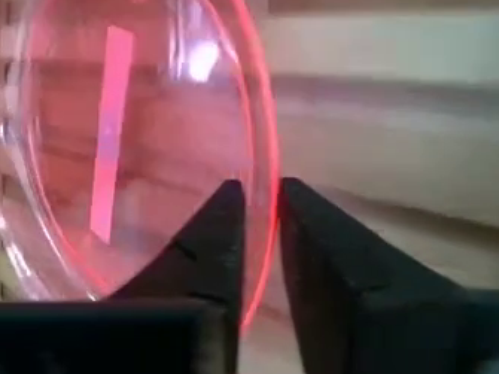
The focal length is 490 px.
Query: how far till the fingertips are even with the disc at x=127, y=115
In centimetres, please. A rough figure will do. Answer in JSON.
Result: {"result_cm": 6}
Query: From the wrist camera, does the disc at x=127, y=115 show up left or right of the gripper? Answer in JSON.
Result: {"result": "left"}
